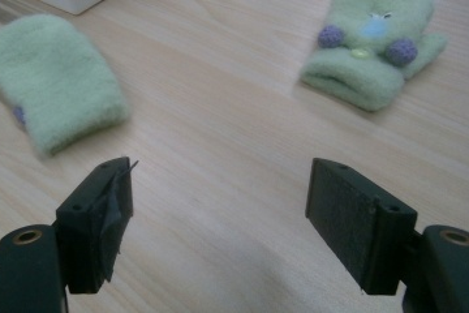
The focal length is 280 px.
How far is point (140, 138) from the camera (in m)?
0.175
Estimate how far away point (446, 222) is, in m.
0.138
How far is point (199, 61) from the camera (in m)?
0.213
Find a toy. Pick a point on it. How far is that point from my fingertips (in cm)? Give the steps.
Where the fingertips would meet: at (215, 172), depth ≈ 11.2 cm
Toy: at (375, 50), depth ≈ 18.5 cm
Forward = object depth − fingertip depth = 18.5 − 11.2 = 7.3 cm
Right of the fingertips ≈ 11.1 cm
Down from the fingertips ≈ -7.6 cm
Straight-line distance = √(forward² + right² + down²) = √(7.3² + 11.1² + (-7.6)²) = 15.3 cm
